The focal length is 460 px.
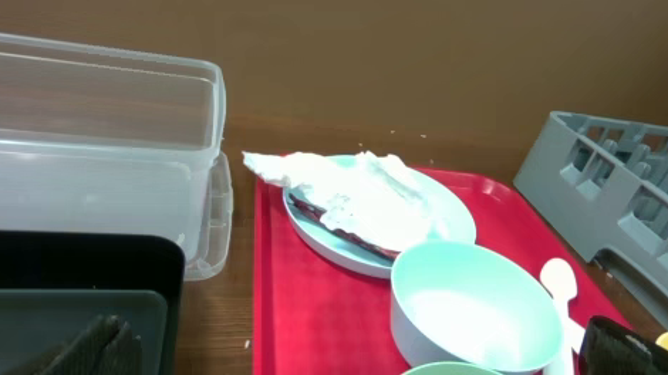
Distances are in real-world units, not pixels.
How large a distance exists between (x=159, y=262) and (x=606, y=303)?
0.360 metres

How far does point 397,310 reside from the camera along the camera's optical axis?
290 millimetres

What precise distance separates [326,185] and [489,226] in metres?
0.194

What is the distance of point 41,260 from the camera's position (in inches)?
11.74

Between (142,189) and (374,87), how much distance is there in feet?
1.138

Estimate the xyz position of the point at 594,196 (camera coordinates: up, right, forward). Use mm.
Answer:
(-9, 268, 457)

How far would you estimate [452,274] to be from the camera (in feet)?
1.184

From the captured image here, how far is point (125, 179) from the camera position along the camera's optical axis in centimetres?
36.2

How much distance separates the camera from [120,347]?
0.302 feet

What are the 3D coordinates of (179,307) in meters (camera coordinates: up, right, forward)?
(-0.075, -0.096, 0.295)

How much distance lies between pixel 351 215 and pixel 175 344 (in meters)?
0.165

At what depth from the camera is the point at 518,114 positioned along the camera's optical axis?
26.94 inches

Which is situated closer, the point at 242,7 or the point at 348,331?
the point at 348,331

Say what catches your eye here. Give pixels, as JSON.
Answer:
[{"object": "tub", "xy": [63, 134]}]

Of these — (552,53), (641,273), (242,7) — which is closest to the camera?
(641,273)

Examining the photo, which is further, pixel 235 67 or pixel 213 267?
pixel 235 67

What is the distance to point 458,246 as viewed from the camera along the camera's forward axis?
13.99 inches

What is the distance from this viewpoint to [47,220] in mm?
345
